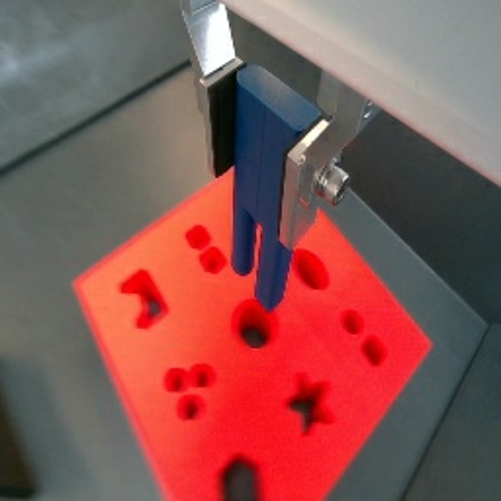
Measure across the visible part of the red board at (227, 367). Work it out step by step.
Physical size ≈ 23.2 cm
Opposite edges: (137, 432), (368, 268)
Size in the image = √((368 - 137)² + (432 - 268)²) = 283 px
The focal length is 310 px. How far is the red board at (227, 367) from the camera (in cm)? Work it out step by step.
Distance = focal length · physical size / size in the image = 310 · 23.2 / 283 = 25.4 cm
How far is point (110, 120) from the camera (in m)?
0.435
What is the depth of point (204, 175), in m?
0.402
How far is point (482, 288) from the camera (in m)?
0.328
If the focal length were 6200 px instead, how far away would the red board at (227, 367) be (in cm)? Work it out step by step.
Distance = focal length · physical size / size in the image = 6200 · 23.2 / 283 = 508.3 cm
